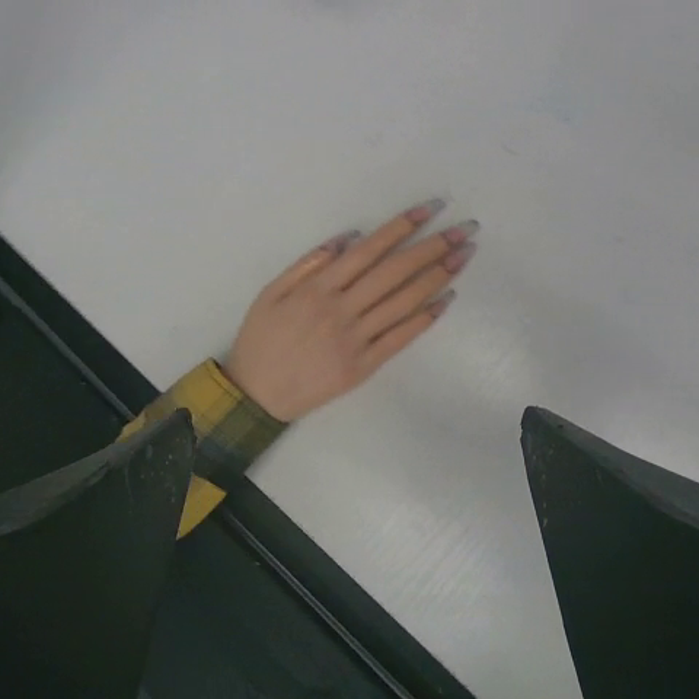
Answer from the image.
- What's the sideways correction so the jaws line up with the plaid sleeve in centimetres?
- 7.7 cm to the left
- How far to go forward till I'm level with the plaid sleeve in centimetres?
- 10.4 cm
